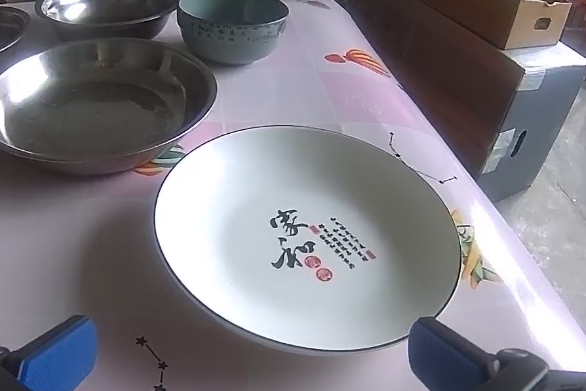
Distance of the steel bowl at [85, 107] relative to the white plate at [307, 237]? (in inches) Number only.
9.1
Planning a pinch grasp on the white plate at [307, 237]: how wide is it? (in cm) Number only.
18.2
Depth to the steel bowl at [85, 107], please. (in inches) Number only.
16.0
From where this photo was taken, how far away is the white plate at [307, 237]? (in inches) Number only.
12.1
